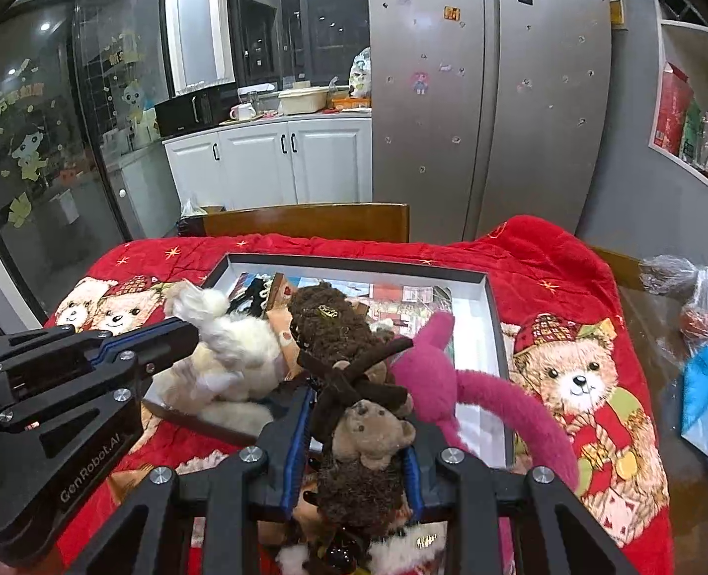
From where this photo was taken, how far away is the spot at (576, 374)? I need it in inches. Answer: 9
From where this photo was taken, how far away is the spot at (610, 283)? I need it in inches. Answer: 12
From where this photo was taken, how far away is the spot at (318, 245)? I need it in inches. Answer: 17
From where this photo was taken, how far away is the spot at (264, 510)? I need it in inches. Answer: 2
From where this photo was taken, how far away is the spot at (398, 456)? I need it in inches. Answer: 3
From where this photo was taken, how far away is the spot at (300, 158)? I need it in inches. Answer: 60
